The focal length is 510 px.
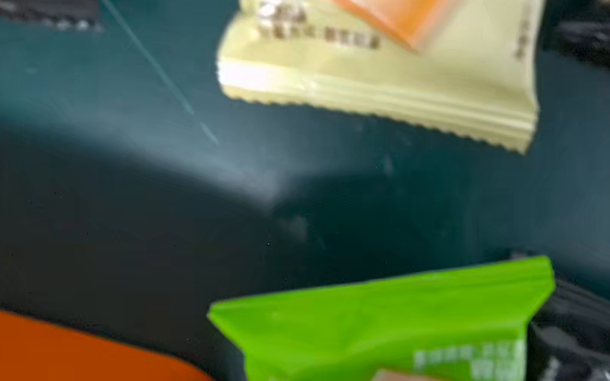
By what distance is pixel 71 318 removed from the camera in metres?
0.120

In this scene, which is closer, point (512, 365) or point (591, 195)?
point (512, 365)

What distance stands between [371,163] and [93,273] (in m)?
0.064

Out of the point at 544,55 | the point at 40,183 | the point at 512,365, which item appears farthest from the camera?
the point at 40,183

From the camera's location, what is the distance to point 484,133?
0.086 m

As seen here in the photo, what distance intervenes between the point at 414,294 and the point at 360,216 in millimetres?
35

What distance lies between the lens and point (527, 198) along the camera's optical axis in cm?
9.8

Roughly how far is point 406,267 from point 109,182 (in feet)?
0.207

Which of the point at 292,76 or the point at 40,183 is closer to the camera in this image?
the point at 292,76

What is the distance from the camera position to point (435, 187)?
10.0 cm

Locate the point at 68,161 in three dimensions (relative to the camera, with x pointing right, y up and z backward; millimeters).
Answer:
(-46, 6, -108)

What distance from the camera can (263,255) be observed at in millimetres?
109

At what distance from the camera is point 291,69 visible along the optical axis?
8.5 centimetres

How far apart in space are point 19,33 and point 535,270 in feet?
0.324

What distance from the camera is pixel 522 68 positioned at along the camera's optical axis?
0.262 ft

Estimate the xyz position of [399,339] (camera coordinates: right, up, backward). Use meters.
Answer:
(0.013, -0.018, -0.068)

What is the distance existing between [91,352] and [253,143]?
0.052m

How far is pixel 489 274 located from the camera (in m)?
0.070

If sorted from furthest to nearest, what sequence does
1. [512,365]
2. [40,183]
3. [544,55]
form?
[40,183], [544,55], [512,365]

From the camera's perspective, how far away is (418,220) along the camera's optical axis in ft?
0.336

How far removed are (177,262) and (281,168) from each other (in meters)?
0.030

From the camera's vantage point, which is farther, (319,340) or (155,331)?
(155,331)

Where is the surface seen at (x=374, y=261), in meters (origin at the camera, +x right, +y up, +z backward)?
(0.015, -0.014, -0.106)
